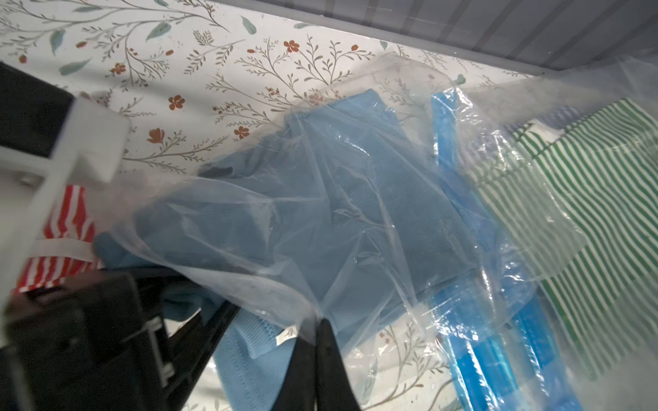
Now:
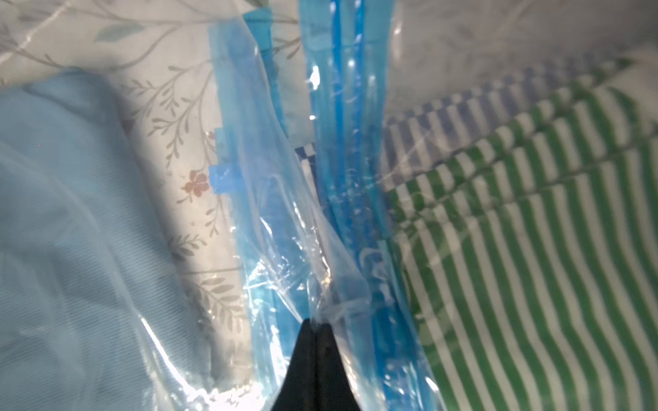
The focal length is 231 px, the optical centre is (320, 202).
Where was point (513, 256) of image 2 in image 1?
[519, 198]
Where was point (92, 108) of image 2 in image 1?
[314, 154]
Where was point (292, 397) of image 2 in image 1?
on the gripper
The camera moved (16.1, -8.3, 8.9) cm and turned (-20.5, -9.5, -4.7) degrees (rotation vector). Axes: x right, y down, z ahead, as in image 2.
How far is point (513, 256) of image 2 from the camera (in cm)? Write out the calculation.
Same point in image 1: (519, 198)
Lens distortion: small
Corrected for the turn = (519, 198) rotated by (20.5, 9.5, 4.7) degrees = (619, 125)
Disparity in y = 125 − 256 = -131 px
Pixels from centre = 125 − 202 = -77 px
Depth = (focal length × move down − pixels from centre × move ahead) ÷ disparity = (231 × (-8.3) − (-77) × 8.9) ÷ (-131) = (-1917.3 − (-685.3)) ÷ (-131) = -1232 ÷ (-131) = 9.4 cm
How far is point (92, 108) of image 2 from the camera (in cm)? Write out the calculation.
Same point in image 1: (314, 154)
Lens distortion: small
Corrected for the turn = (314, 154) rotated by (20.5, 9.5, 4.7) degrees = (364, 56)
Disparity in x = 364 − 92 = 272 px
Pixels from centre = 364 − 320 = 44 px
Depth = (focal length × move right − pixels from centre × move ahead) ÷ disparity = (231 × 16.1 − 44 × 8.9) ÷ 272 = (3719.1 − 391.6) ÷ 272 = 3327.5 ÷ 272 = 12.2 cm
